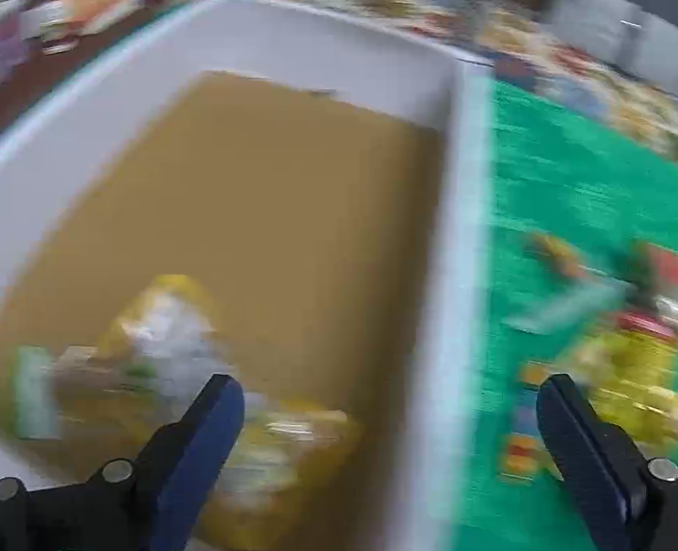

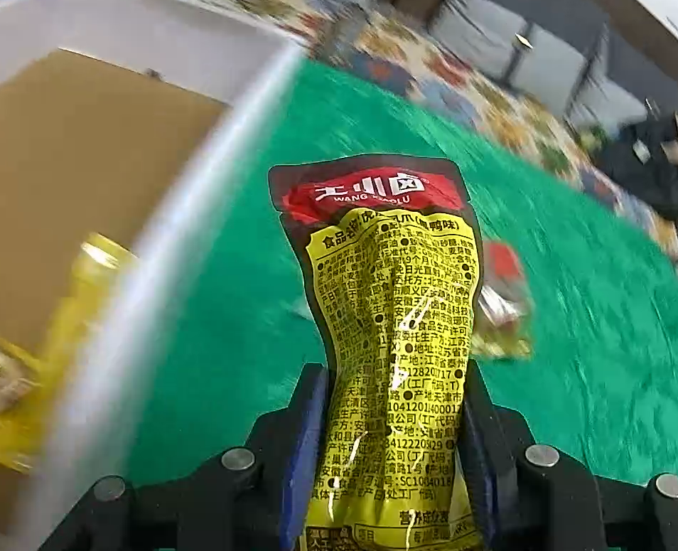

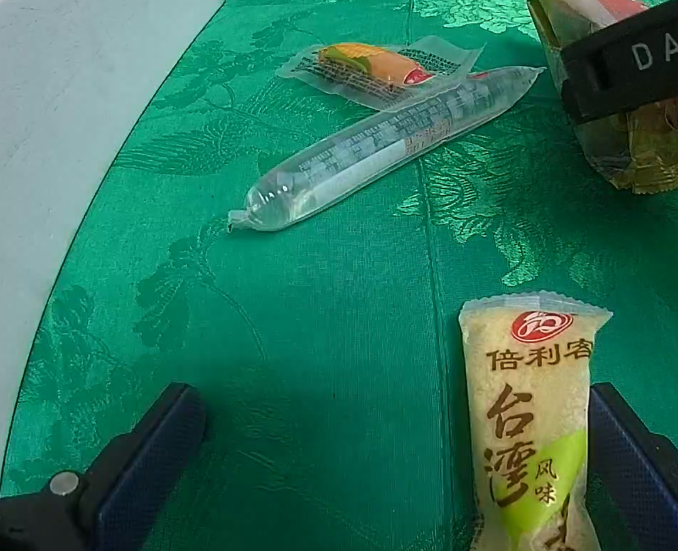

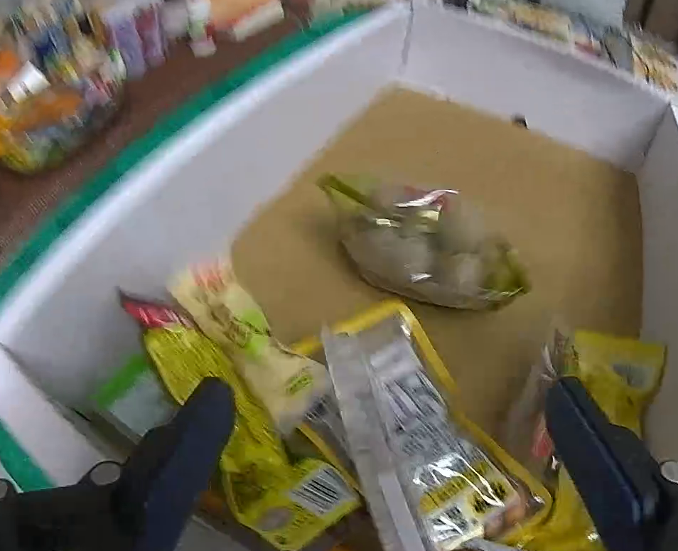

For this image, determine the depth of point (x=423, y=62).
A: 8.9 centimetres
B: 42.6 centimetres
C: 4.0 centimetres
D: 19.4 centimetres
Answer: B
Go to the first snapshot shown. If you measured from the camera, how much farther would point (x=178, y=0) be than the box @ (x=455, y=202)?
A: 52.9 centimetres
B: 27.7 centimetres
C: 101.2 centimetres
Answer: A
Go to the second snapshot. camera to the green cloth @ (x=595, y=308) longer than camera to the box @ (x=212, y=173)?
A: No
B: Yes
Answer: B
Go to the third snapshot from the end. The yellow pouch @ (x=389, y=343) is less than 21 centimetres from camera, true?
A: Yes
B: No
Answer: A
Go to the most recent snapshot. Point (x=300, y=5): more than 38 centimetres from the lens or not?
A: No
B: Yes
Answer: B
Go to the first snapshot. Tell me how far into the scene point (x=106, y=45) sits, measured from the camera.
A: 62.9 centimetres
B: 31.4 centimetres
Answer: A
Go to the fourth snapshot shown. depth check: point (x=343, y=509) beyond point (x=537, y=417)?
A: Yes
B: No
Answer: B
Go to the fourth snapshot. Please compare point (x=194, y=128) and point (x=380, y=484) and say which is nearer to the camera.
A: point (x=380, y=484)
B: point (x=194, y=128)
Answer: A
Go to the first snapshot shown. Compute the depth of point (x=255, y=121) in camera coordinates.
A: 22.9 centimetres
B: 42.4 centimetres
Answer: B
